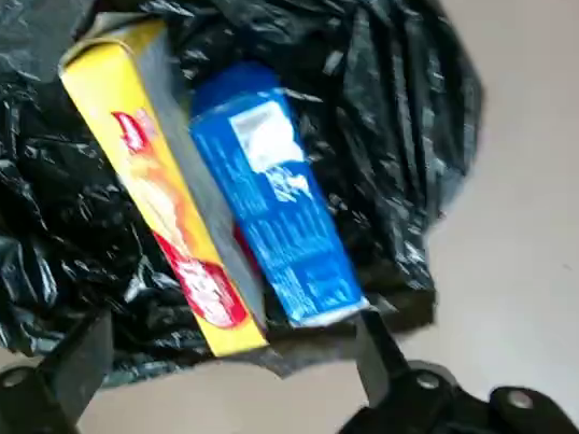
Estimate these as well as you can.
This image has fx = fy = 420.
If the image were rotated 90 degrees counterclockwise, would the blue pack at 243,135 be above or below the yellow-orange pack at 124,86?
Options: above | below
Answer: above
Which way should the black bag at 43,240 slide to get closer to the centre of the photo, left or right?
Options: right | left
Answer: right
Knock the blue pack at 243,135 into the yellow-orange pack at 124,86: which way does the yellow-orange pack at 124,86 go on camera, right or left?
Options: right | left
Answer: left
